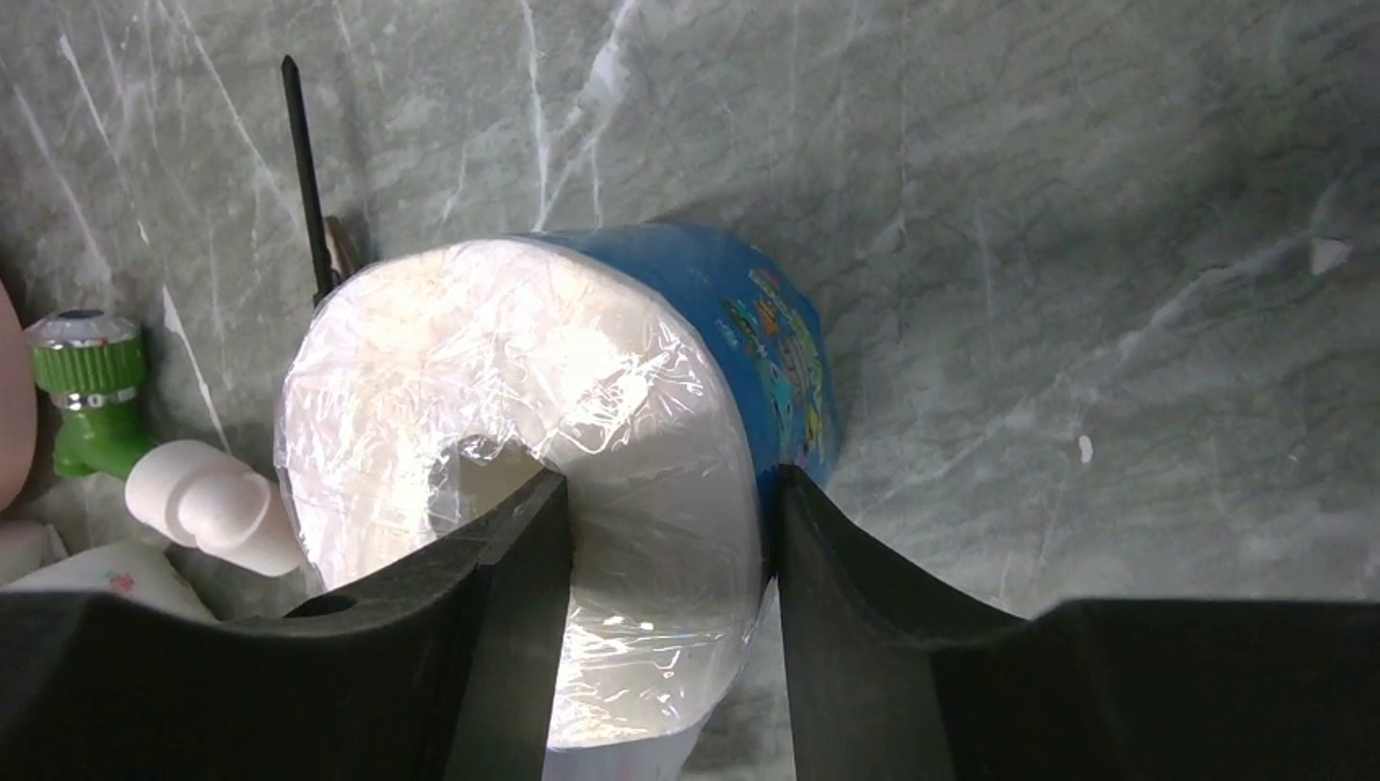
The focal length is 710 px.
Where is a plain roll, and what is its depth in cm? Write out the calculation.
Pixel: (495, 362)
Endpoints: (317, 318), (754, 624)
Span in the image = √((754 − 317)² + (624 − 318)²) = 533 px
True span ≈ 10.7 cm
Distance from the camera = focal length × true span ÷ span in the image = 710 × 10.7 ÷ 533 = 14.3 cm
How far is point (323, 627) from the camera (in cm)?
6.0
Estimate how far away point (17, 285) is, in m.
0.341
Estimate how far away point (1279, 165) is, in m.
0.177
